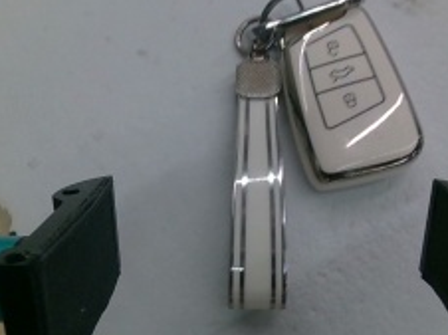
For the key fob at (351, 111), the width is 1.6 inches.
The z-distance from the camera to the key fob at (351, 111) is 5.9 inches.
